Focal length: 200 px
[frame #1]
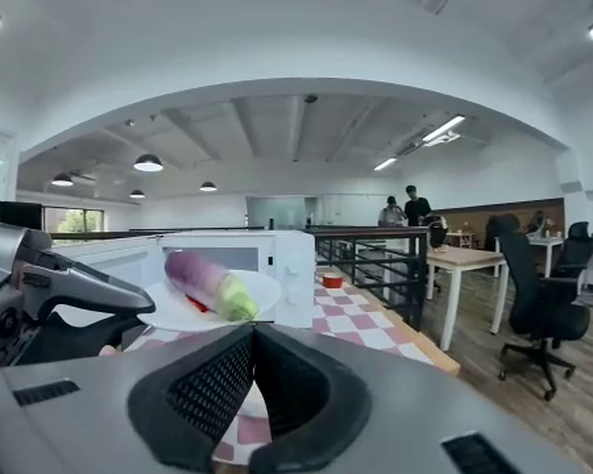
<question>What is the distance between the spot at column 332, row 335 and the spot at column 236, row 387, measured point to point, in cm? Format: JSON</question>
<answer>{"value_cm": 46.6}</answer>
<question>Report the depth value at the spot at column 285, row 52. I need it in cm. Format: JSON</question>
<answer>{"value_cm": 129.4}</answer>
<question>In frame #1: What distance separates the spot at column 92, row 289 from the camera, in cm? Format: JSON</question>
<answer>{"value_cm": 9.8}</answer>
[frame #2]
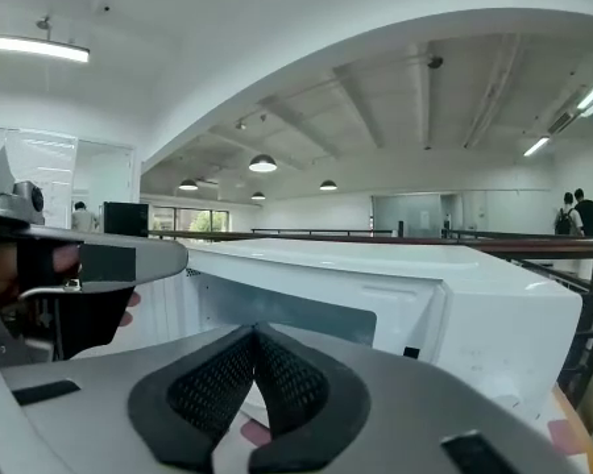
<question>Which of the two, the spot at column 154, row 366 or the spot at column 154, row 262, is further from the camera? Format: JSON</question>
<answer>{"value": "spot at column 154, row 262"}</answer>
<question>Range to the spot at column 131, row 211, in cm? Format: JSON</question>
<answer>{"value_cm": 129.4}</answer>
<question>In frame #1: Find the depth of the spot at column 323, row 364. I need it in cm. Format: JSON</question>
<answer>{"value_cm": 7.1}</answer>
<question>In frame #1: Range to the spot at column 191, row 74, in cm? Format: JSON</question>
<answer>{"value_cm": 122.4}</answer>
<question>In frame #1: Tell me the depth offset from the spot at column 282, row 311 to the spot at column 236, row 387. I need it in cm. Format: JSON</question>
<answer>{"value_cm": -41.8}</answer>
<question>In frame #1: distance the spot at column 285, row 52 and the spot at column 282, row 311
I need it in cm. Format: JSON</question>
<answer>{"value_cm": 190.5}</answer>
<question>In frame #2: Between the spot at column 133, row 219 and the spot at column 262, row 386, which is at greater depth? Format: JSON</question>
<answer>{"value": "spot at column 133, row 219"}</answer>
